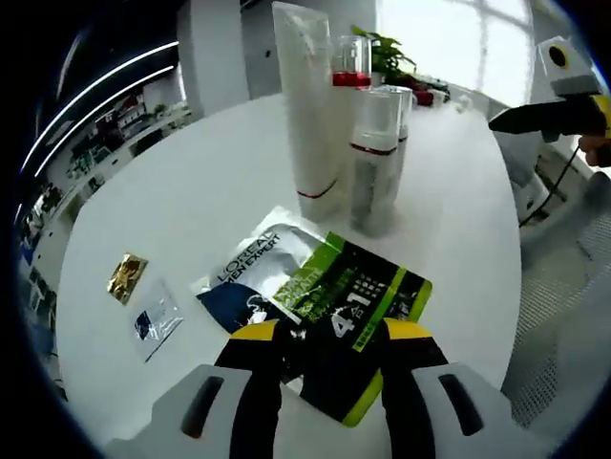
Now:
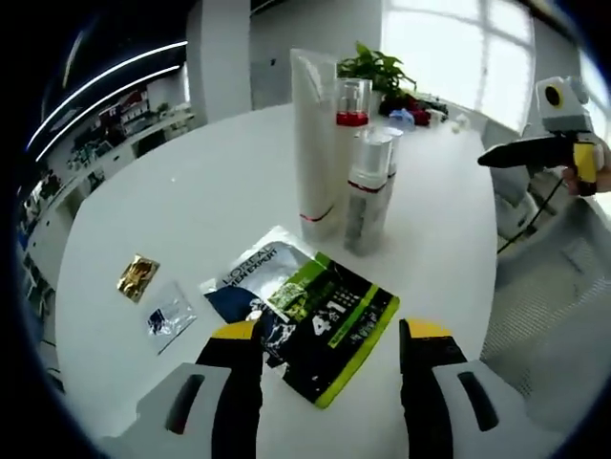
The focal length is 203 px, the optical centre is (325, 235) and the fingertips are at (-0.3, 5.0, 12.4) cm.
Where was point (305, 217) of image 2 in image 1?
[303, 194]
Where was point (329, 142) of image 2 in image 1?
[326, 100]
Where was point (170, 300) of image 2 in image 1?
[157, 300]
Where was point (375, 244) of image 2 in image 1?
[387, 222]
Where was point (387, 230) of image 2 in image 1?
[398, 208]
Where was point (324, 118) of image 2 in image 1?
[317, 71]
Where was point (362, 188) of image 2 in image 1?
[370, 151]
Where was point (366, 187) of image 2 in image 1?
[374, 150]
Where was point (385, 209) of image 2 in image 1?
[397, 180]
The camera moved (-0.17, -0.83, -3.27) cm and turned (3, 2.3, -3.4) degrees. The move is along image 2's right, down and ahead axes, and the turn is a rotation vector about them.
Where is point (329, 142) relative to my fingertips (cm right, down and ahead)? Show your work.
In image 1: (326, 100)
Lens distortion: too large to triangulate
Depth by eye ~ 15.9 cm
Right of the camera ~ 0.4 cm
Down from the camera ~ -7.9 cm
From the fingertips = (right, down, depth) - fingertips = (0.4, -7.9, 15.9) - (-0.3, 5.0, 12.4) = (0.7, -12.9, 3.5) cm
Between the fingers? no
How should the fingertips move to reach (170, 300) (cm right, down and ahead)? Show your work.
In image 1: (157, 300)
Lens distortion: too large to triangulate
Depth by eye ~ 16.0 cm
Right of the camera ~ -16.4 cm
Down from the camera ~ 6.9 cm
From the fingertips = (right, down, depth) - fingertips = (-16.4, 6.9, 16.0) - (-0.3, 5.0, 12.4) = (-16.1, 1.9, 3.6) cm
Between the fingers? no
